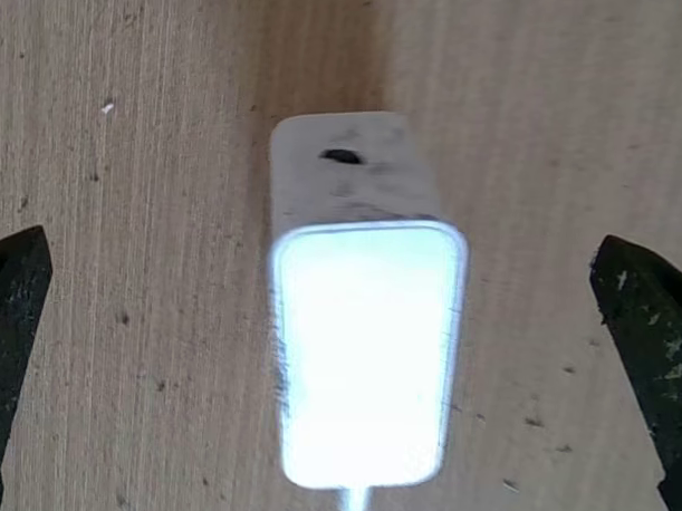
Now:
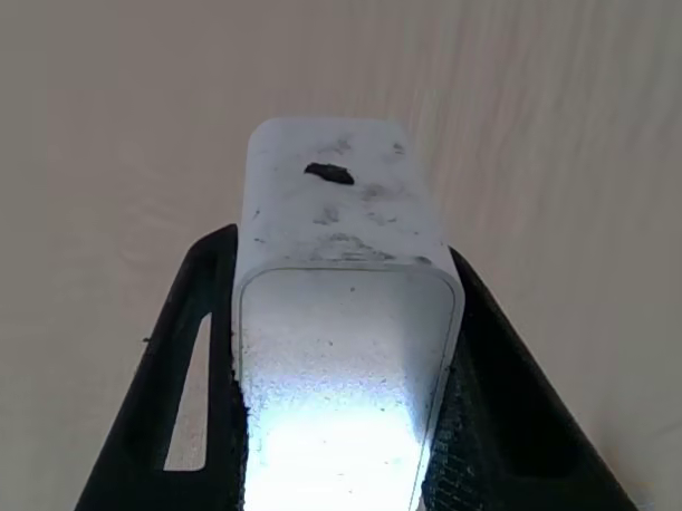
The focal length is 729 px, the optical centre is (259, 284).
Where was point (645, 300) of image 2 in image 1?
out of view
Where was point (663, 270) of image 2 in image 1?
out of view
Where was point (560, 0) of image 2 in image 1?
out of view
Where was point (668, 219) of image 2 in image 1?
out of view
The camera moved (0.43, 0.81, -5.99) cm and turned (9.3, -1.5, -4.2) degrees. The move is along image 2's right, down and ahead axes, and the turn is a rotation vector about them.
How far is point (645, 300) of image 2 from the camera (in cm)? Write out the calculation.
In image 1: out of view, so can't triangulate
Estimated depth ≈ 21.8 cm
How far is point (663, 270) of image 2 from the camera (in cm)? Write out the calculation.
In image 1: out of view, so can't triangulate
Estimated depth ≈ 21.7 cm
